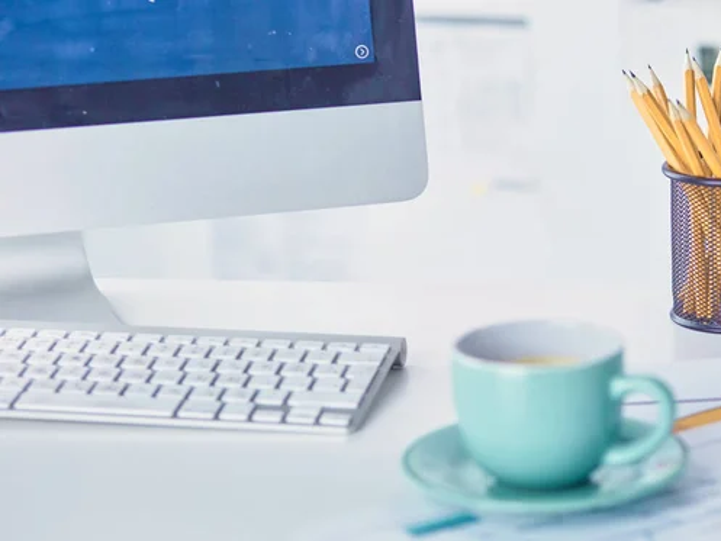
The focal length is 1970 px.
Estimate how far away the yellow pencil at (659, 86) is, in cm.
125.3
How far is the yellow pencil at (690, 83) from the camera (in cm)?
126.9
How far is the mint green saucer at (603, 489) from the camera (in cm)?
99.7
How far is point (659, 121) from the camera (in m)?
1.25
